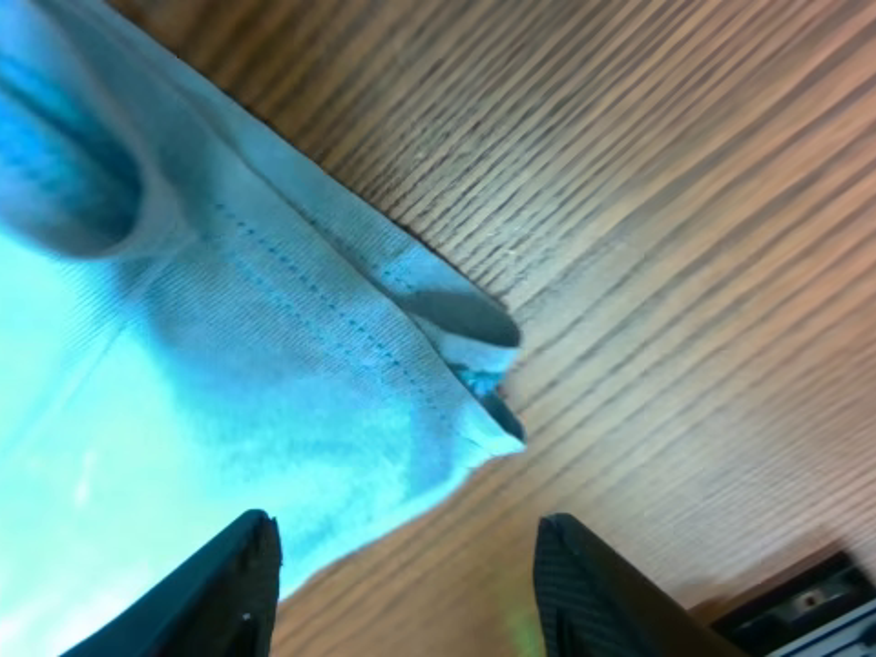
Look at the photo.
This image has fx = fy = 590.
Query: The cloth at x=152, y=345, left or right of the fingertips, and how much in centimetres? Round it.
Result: 5 to the left
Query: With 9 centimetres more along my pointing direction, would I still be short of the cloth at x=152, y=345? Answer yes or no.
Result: no
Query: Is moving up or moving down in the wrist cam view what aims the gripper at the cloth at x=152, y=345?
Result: up
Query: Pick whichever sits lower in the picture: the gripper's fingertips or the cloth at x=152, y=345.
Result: the gripper's fingertips
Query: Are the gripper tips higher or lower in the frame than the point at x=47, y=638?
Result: higher
